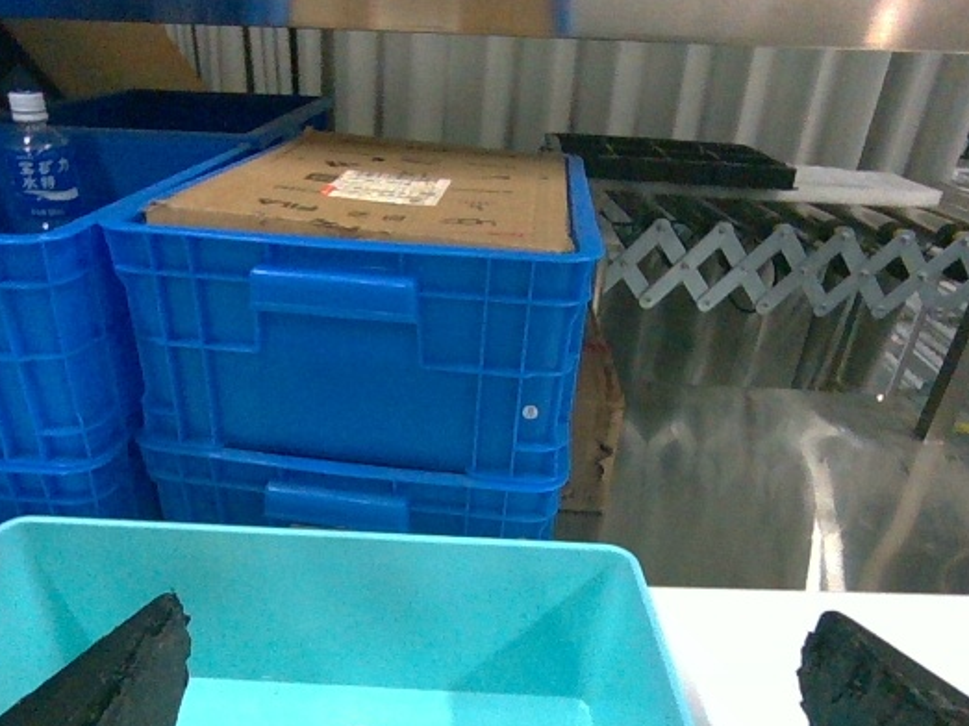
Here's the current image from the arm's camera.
Q1. How far forward until the jaws are level with the blue box at (402, 356) in m?
A1. 0.375 m.

Q2. How far forward until the jaws are level with the pale turquoise bin at (510, 667) in m?
A2. 0.213 m.

Q3. Figure out if the end effector must move up or down in its own image frame to point at the pale turquoise bin at (510, 667).
A3. Down.

Q4. does the gripper need to shift left to line up with the blue box at (402, 356)
Return a boolean.
A4. True

Q5. how far sideways is the pale turquoise bin at (510, 667) from the tool tip
I need it in m.
A5. Right: 0.031 m.

